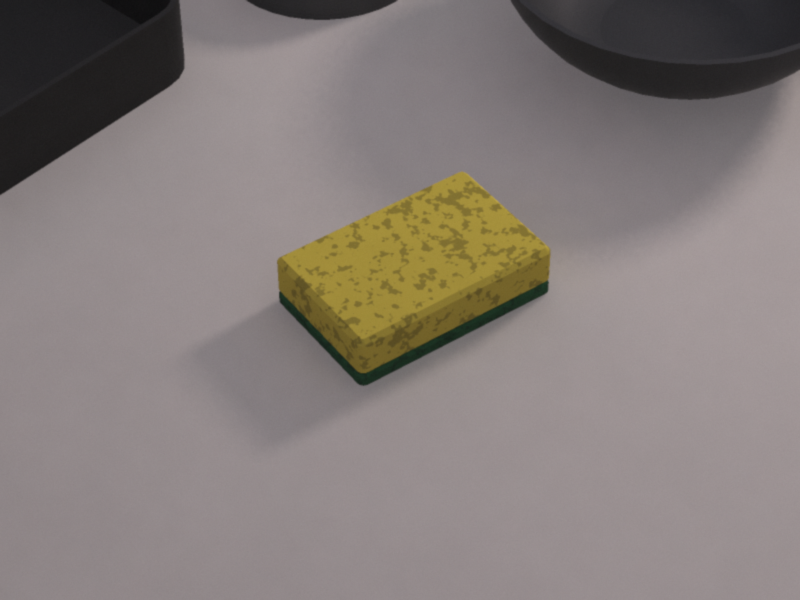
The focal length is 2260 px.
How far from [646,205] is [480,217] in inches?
3.21

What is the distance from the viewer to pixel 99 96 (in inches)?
37.83

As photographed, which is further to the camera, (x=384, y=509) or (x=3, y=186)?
(x=3, y=186)

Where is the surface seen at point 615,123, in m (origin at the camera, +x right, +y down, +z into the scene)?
(0.093, -0.076, 0.975)

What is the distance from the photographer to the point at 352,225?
893mm

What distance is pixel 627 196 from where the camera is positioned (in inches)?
37.05

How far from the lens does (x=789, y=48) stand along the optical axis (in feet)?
3.046

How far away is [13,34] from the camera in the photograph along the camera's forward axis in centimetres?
101.6

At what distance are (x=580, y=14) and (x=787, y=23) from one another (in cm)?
9.2

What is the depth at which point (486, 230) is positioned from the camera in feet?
2.921

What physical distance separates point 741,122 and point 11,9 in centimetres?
33.3

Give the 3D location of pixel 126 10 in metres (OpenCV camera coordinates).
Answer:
(-0.124, -0.131, 1.023)

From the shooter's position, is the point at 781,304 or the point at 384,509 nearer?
the point at 384,509

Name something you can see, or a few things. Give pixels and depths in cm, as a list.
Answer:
- sponge (413, 277): 87.1 cm

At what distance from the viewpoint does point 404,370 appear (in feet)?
2.854

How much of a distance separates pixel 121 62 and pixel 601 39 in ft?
0.704

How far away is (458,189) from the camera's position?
90.8 centimetres

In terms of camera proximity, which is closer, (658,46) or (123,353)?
(123,353)
